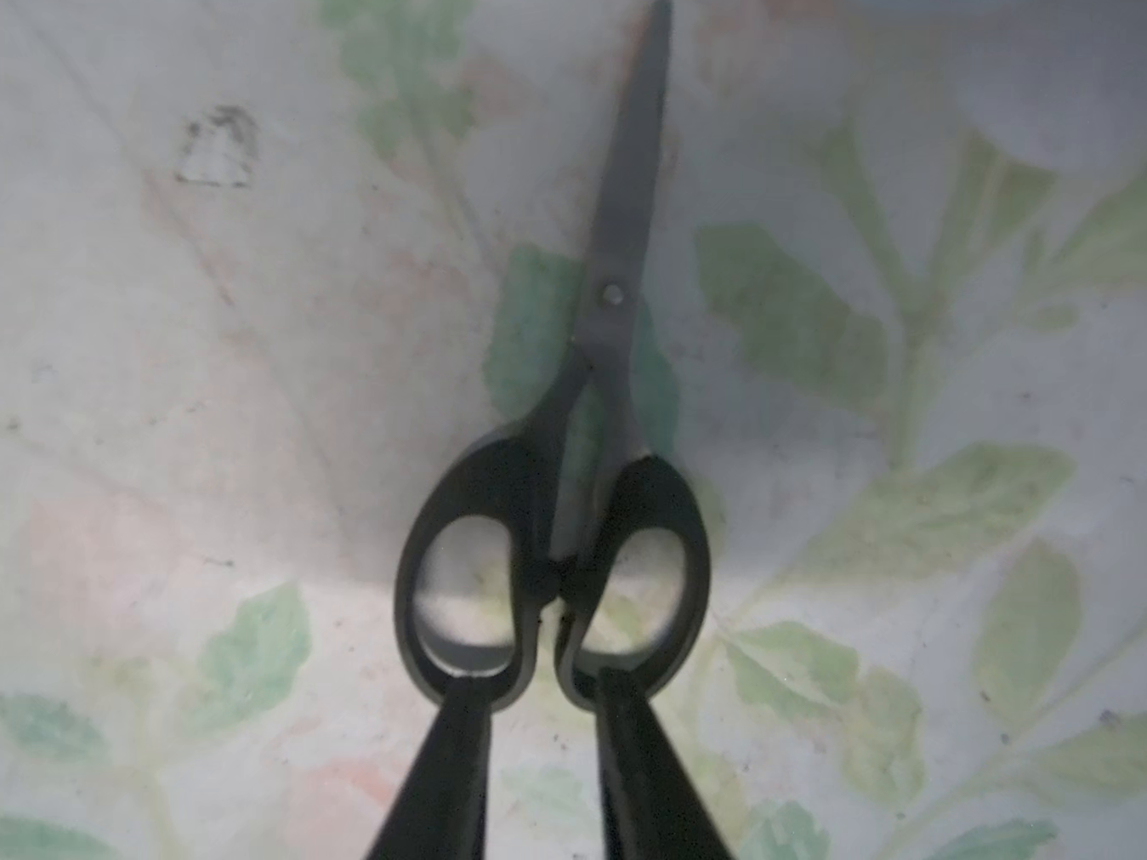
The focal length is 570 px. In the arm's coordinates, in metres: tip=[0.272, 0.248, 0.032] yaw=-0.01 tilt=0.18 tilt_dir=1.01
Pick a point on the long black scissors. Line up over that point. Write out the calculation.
Long black scissors: pixel (501, 482)
Going straight down, the gripper lands at: (522, 636)
Offset right in the image ≈ -0.004 m
Offset up in the image ≈ 0.029 m
Image right, in the arm's axes = (cos(yaw), sin(yaw)) = (cos(-0.01), sin(-0.01)) = (1.000, -0.010)
Image up, in the arm's axes = (-sin(yaw), cos(yaw)) = (0.010, 1.000)
Move = offset right · image right + offset up · image up = -0.004 · (1.000, -0.010) + 0.029 · (0.010, 1.000) = (-0.004, 0.029) m
Target = tip + move = (0.272, 0.248) + (-0.004, 0.029) = (0.268, 0.277) m
Distance to move = √((-0.004)² + 0.029²) = 0.029 m
Lined up before moving (within 0.02 m)? 0.029 ≥ 0.02, so no
